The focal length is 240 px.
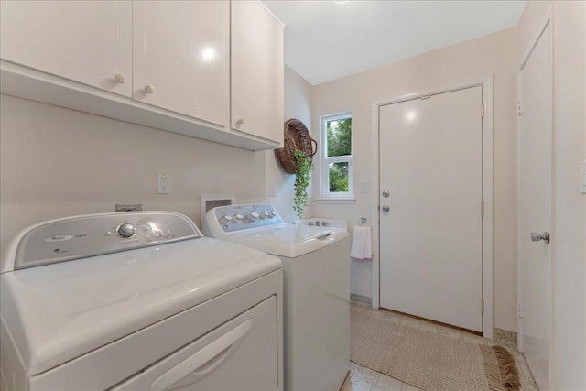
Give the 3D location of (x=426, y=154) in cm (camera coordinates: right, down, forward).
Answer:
(121, -37, 216)

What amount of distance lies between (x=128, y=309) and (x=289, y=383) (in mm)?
798

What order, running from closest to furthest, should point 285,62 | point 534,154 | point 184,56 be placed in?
point 184,56, point 534,154, point 285,62

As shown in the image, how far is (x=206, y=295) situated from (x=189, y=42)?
43.9 inches

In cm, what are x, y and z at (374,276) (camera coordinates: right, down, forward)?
(82, 82, 239)

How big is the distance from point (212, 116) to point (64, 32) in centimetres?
58

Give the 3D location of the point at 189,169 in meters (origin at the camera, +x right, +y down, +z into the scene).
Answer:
(-0.63, -0.15, 1.44)

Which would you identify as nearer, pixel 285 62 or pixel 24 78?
pixel 24 78

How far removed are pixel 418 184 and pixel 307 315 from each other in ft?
5.55

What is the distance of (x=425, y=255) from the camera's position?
2158 mm

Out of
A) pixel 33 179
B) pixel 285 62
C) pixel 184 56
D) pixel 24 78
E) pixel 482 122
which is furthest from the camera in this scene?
pixel 285 62

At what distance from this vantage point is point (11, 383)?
45 centimetres

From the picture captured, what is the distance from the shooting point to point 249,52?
4.71 ft

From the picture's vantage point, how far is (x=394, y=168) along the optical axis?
7.59ft

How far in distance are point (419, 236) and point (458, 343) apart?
85 centimetres

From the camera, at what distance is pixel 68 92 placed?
33.1 inches

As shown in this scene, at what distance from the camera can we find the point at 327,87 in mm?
2721

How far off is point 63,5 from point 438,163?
244cm

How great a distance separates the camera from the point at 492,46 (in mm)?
1903

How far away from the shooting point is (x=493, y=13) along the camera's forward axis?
1.69 meters

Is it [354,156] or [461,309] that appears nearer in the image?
[461,309]

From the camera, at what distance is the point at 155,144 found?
1.28 metres
